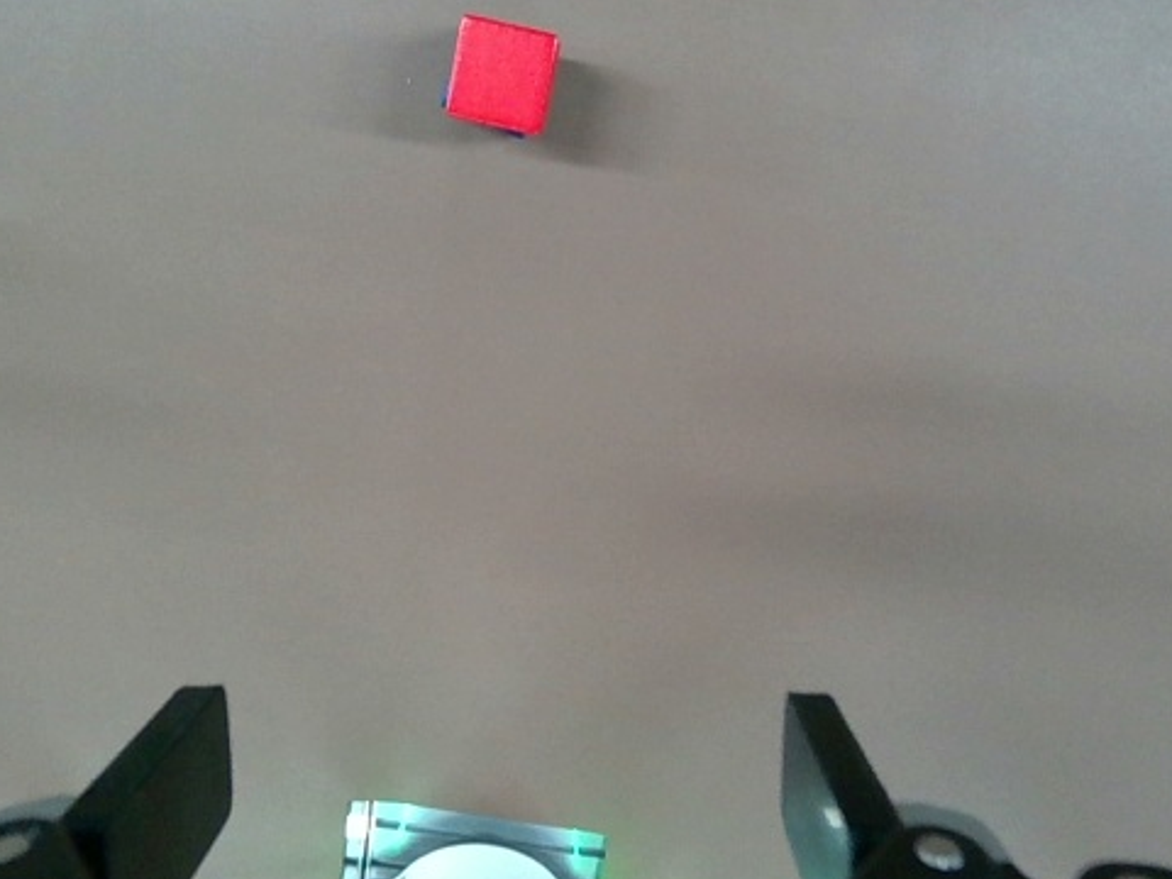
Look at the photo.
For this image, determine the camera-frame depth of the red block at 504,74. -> 47.2 cm
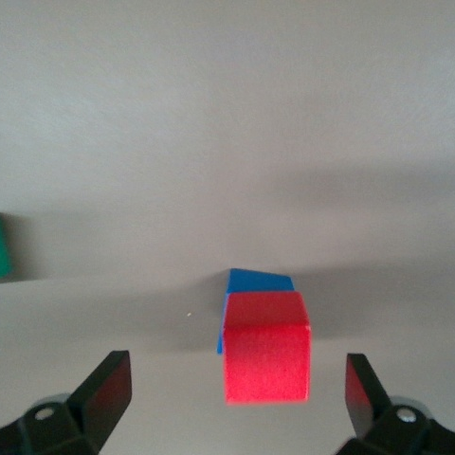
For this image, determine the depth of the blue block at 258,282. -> 27.7 cm
